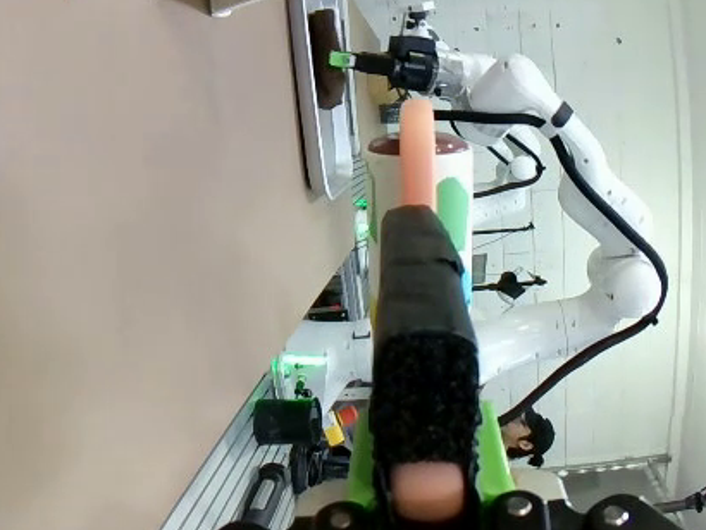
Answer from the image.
camera-to-spot at pixel (383,456) distance: 105 mm
sensor-to-spot at pixel (565,16) distance: 4057 mm
nearer the camera, the spot at pixel (152,353) or the spot at pixel (338,154): The spot at pixel (152,353)
measured depth of the spot at pixel (290,116): 808 mm
camera depth of the spot at pixel (145,431): 380 mm
dist the spot at pixel (383,456) to the spot at pixel (145,431): 317 mm
the spot at pixel (696,401) camera range: 3937 mm
the spot at pixel (290,116) ↔ the spot at pixel (338,154) distance: 335 mm
